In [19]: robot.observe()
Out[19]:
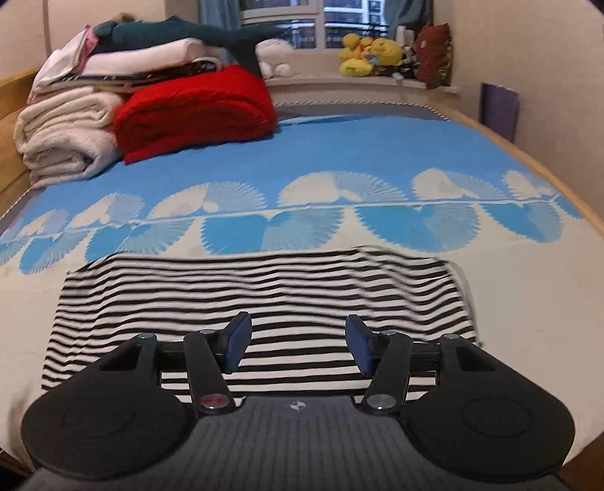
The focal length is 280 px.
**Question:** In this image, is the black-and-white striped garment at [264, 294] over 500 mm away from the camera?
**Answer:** No.

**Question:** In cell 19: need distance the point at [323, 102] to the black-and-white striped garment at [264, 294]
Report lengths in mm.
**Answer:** 1234 mm.

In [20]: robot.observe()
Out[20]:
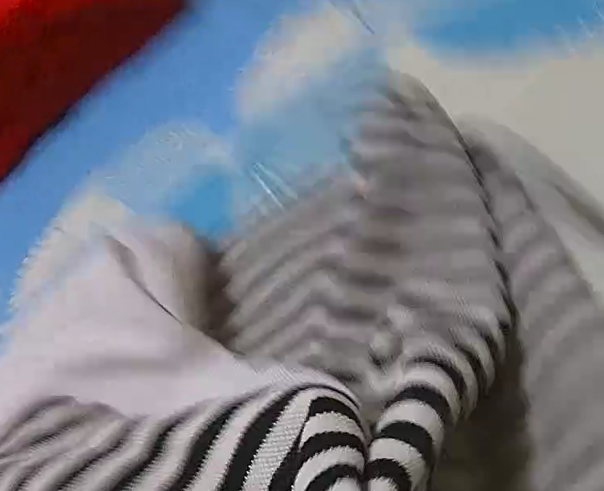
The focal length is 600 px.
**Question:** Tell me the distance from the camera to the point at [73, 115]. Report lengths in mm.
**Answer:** 890 mm.

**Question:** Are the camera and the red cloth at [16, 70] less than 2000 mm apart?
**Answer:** Yes.

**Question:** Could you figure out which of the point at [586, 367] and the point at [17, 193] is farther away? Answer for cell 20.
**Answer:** The point at [17, 193].

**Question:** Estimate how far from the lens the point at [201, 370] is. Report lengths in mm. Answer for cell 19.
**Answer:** 71 mm.

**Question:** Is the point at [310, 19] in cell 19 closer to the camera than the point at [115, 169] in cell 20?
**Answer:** No.

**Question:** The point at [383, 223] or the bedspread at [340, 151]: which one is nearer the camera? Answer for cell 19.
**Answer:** The point at [383, 223].

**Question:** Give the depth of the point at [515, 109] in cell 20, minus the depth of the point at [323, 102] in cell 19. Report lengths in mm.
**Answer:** -949 mm.

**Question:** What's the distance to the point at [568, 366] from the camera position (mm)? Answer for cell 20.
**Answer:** 192 mm.

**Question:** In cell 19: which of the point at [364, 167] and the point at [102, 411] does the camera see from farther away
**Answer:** The point at [364, 167].

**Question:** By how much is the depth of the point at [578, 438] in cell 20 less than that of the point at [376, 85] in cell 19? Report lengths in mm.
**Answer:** 1051 mm.

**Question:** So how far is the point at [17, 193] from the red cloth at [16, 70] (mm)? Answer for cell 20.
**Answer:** 189 mm.

